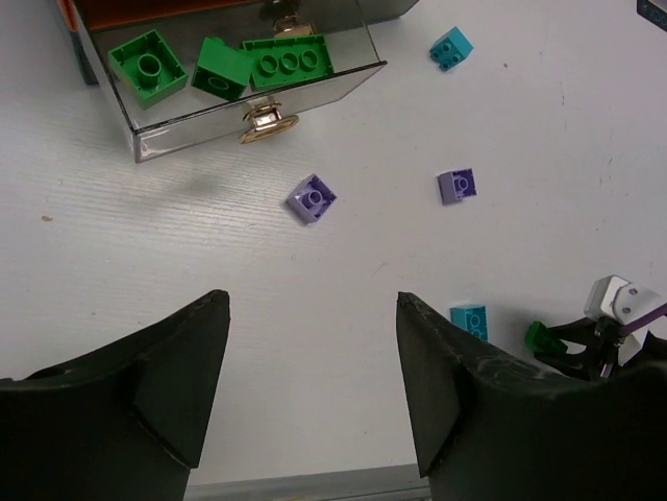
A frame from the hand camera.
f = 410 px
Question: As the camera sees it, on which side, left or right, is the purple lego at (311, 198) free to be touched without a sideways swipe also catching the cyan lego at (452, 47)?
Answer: left

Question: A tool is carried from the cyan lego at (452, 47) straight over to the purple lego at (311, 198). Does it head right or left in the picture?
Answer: left

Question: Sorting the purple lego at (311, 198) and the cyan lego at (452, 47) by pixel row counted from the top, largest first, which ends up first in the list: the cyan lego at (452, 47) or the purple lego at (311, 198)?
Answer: the purple lego

